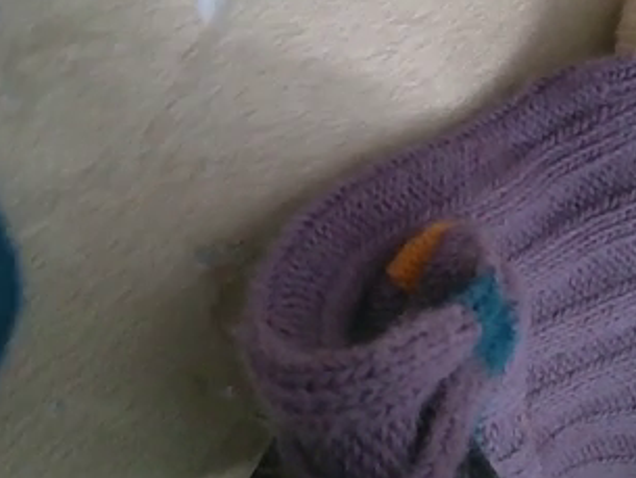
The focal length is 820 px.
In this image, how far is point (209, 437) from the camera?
9.9 cm

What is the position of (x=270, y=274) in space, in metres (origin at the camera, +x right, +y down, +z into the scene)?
(-0.005, 0.004, 0.086)

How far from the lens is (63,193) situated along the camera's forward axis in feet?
0.252

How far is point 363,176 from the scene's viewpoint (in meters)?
0.094

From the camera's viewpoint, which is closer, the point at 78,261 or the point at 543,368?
the point at 78,261

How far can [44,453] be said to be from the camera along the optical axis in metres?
0.086

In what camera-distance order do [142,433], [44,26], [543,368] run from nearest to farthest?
1. [44,26]
2. [142,433]
3. [543,368]

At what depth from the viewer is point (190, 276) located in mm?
89

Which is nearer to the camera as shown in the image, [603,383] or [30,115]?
[30,115]

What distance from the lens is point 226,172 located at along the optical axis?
0.086m

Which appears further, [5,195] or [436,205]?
[436,205]

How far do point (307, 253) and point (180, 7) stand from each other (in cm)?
2.9

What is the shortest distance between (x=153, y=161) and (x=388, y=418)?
33 mm

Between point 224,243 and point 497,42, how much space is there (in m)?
0.045

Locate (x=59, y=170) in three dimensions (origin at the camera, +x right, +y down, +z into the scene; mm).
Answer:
(-24, -6, 76)

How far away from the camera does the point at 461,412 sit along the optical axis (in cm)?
7.7

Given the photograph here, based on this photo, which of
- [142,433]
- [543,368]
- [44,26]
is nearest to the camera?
[44,26]

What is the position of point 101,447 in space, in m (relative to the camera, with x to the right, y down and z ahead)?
(-0.023, 0.022, 0.090)

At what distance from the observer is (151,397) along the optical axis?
0.301ft

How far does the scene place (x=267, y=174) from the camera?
0.090 meters
